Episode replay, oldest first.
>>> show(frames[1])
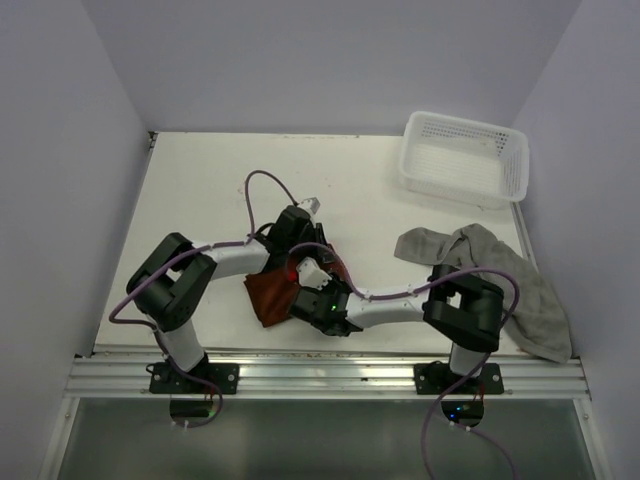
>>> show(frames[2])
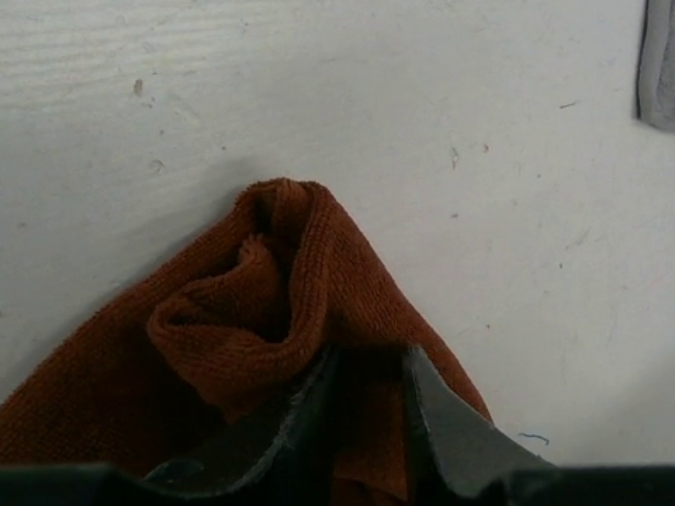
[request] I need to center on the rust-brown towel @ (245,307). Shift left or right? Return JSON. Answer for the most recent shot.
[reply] {"answer": "left"}
